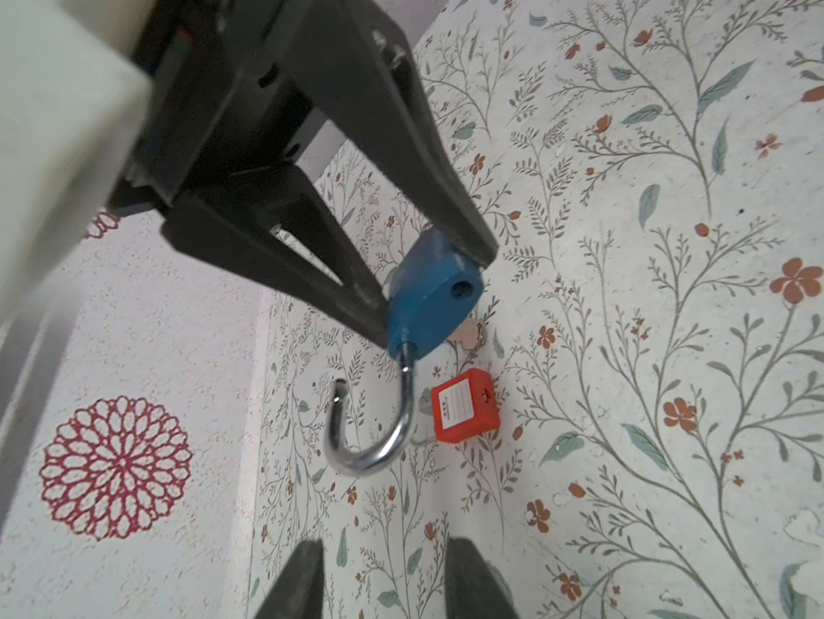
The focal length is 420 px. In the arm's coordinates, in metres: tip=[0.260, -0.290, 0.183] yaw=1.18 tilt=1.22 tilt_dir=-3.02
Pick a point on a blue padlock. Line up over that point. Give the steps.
Blue padlock: at (437, 285)
Where the gripper would land: (691, 558)
Error right in the picture ≈ 0.015 m (measured parallel to the ground, though from here the point appears left of the landing spot)
Error up in the picture ≈ 0.065 m
Picture right, in the arm's axes = (cos(yaw), sin(yaw)) = (cos(1.18), sin(1.18)) = (0.381, 0.925)
Picture up, in the arm's axes = (-sin(yaw), cos(yaw)) = (-0.925, 0.381)
Move = error right × picture right + error up × picture up = 0.015 × (0.381, 0.925) + 0.065 × (-0.925, 0.381) = (-0.054, 0.039) m
Target = tip + move = (0.260, -0.290) + (-0.054, 0.039) = (0.206, -0.251) m
Length of the move = √((-0.054)² + 0.039²) = 0.067 m
Lined up before moving (within 0.02 m)? 0.067 ≥ 0.02, so no
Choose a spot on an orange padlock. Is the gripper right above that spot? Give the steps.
Orange padlock: at (462, 399)
Where the gripper would land: (691, 558)
Error right in the picture ≈ -0.107 m
Error up in the picture ≈ 0.095 m
Picture right, in the arm's axes = (cos(yaw), sin(yaw)) = (cos(1.18), sin(1.18)) = (0.381, 0.925)
Picture up, in the arm's axes = (-sin(yaw), cos(yaw)) = (-0.925, 0.381)
Move = error right × picture right + error up × picture up = -0.107 × (0.381, 0.925) + 0.095 × (-0.925, 0.381) = (-0.129, -0.063) m
Target = tip + move = (0.260, -0.290) + (-0.129, -0.063) = (0.131, -0.353) m
Length of the move = √((-0.129)² + (-0.063)²) = 0.144 m
Lined up (within 0.02 m)? 0.144 ≥ 0.02, so no
